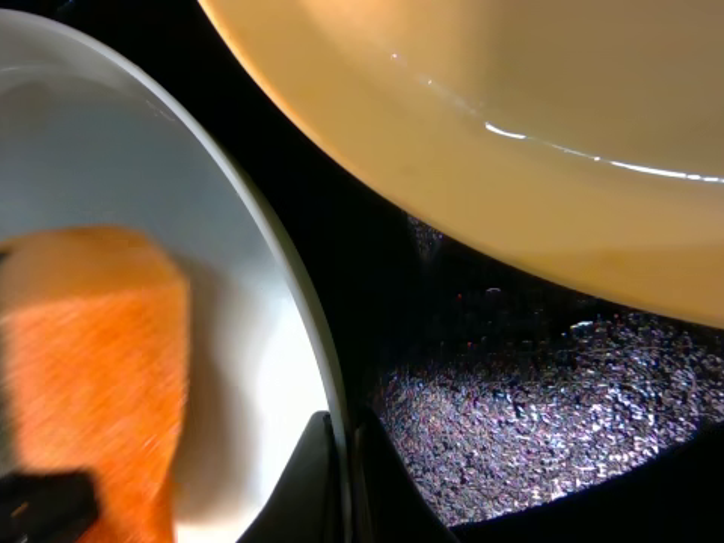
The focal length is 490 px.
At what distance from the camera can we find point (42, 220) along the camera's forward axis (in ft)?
0.424

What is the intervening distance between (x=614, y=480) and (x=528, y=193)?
0.196 ft

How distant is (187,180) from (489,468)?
91 millimetres

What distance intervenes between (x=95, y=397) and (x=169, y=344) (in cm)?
1.9

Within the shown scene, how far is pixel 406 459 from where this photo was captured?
11.2 centimetres

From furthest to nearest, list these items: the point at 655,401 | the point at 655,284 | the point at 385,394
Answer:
the point at 385,394 > the point at 655,401 > the point at 655,284

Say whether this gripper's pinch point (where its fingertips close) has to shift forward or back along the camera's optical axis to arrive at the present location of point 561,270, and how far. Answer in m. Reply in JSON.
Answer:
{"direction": "back", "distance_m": 0.026}

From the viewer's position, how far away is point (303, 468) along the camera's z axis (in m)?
0.070

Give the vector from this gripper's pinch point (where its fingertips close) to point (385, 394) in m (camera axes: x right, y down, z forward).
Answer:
(0.011, -0.007, 0.015)

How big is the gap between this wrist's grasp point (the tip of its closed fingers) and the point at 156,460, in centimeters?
3.6

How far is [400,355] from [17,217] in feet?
0.375

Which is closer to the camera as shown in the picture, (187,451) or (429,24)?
(429,24)

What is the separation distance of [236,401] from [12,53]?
102 millimetres

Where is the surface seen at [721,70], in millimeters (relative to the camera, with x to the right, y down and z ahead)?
(49, -27, 69)

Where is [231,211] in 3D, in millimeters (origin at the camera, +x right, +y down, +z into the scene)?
(-29, -13, 106)

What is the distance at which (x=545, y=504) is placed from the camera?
0.103 meters

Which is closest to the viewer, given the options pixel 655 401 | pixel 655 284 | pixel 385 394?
pixel 655 284

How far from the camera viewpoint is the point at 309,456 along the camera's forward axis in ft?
0.241

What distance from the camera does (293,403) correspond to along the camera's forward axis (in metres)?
0.109

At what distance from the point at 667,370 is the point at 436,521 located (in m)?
0.054

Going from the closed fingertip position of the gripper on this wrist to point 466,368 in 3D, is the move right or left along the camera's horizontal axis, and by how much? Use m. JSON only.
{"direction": "right", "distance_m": 0.028}

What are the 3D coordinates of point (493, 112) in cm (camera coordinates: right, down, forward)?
(2.1, -2.5, 8.0)

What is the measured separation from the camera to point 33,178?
127 millimetres

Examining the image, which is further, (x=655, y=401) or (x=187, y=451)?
(x=187, y=451)

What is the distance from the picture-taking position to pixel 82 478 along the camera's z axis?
0.087 m

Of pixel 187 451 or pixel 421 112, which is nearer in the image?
pixel 421 112

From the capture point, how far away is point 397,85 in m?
0.081
